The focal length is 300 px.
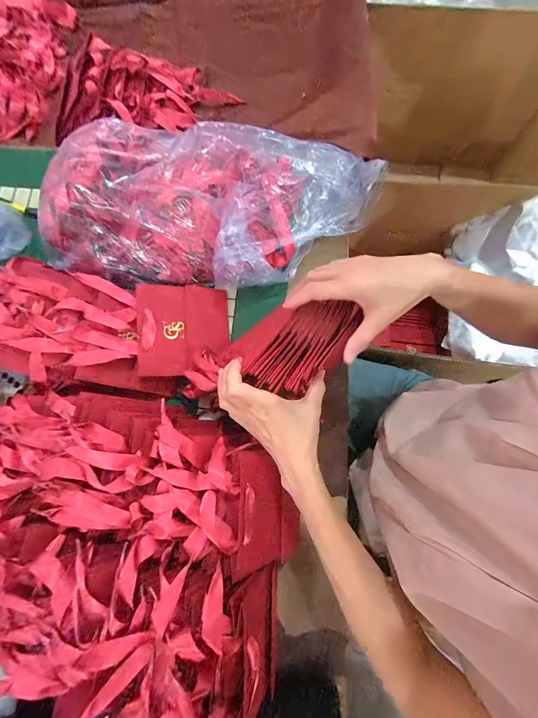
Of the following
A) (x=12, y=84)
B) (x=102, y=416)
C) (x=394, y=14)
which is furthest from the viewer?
(x=394, y=14)

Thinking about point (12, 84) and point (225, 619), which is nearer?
point (225, 619)

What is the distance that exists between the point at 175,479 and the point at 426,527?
0.833ft

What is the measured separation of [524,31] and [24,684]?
1546mm

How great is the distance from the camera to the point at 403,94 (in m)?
1.012

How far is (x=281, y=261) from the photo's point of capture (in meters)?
0.488

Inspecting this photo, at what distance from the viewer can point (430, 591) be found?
242mm

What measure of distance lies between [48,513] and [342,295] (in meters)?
0.402

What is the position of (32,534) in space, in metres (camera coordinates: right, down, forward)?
(-0.284, 0.211, 0.355)

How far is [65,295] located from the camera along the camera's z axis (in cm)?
42.2

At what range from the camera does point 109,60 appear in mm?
514

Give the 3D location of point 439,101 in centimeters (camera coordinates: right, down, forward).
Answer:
(58.6, -88.5, 101.6)

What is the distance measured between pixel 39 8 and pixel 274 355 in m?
0.874

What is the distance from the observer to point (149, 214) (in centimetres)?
42.2

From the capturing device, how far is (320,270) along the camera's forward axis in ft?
1.125

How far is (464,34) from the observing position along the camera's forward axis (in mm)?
786

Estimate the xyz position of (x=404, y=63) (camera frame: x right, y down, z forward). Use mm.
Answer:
(409, -890, 892)

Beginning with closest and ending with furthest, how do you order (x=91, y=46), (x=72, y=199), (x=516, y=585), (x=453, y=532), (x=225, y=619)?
(x=516, y=585), (x=453, y=532), (x=225, y=619), (x=72, y=199), (x=91, y=46)

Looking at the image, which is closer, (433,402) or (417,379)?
(433,402)

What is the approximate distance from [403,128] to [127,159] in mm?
1179

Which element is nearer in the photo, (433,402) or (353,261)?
(353,261)

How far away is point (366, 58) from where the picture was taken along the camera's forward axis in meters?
0.893

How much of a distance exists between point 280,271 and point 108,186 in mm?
273
